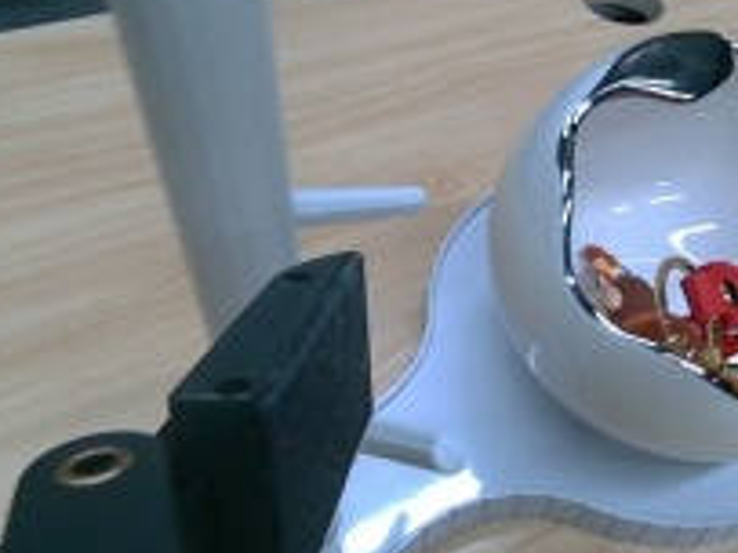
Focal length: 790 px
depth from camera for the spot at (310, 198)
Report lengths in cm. Approx. 16.2 cm
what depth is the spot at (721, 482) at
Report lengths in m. Approx. 0.243 m
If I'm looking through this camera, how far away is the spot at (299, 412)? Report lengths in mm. Approx. 80 mm
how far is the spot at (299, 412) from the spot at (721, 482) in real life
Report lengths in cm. Approx. 21.0 cm
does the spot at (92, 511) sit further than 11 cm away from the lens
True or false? False
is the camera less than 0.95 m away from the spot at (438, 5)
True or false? True
